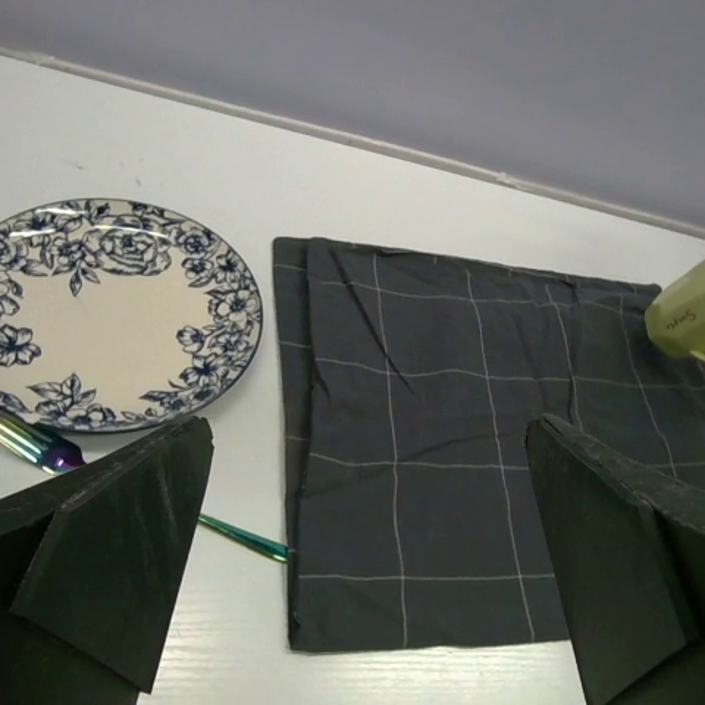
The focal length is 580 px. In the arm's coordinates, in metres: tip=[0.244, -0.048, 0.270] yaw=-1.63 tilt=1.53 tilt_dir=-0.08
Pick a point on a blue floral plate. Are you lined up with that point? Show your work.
Blue floral plate: pixel (102, 316)
Going straight down, the gripper lands at: (245, 631)
Error right in the picture: about -0.138 m
Error up in the picture: about 0.207 m
Picture right, in the arm's axes = (cos(yaw), sin(yaw)) = (cos(-1.63), sin(-1.63)) = (-0.059, -0.998)
Picture up, in the arm's axes = (-sin(yaw), cos(yaw)) = (0.998, -0.059)
Move = error right * picture right + error up * picture up = -0.138 * (-0.059, -0.998) + 0.207 * (0.998, -0.059) = (0.215, 0.126) m
Target = tip + move = (0.244, -0.048) + (0.215, 0.126) = (0.459, 0.078) m
Distance to move = sqrt(0.215^2 + 0.126^2) = 0.249 m
Lined up (within 0.02 m)? 0.249 >= 0.02, so no
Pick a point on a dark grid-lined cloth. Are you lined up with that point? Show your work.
Dark grid-lined cloth: pixel (422, 359)
Going straight down, the gripper lands at: (245, 631)
Error right in the picture: about 0.122 m
Error up in the picture: about 0.230 m
Picture right, in the arm's axes = (cos(yaw), sin(yaw)) = (cos(-1.63), sin(-1.63)) = (-0.059, -0.998)
Picture up, in the arm's axes = (-sin(yaw), cos(yaw)) = (0.998, -0.059)
Move = error right * picture right + error up * picture up = 0.122 * (-0.059, -0.998) + 0.230 * (0.998, -0.059) = (0.222, -0.135) m
Target = tip + move = (0.244, -0.048) + (0.222, -0.135) = (0.466, -0.183) m
Distance to move = sqrt(0.222^2 + (-0.135)^2) = 0.260 m
Lined up (within 0.02 m)? 0.260 >= 0.02, so no
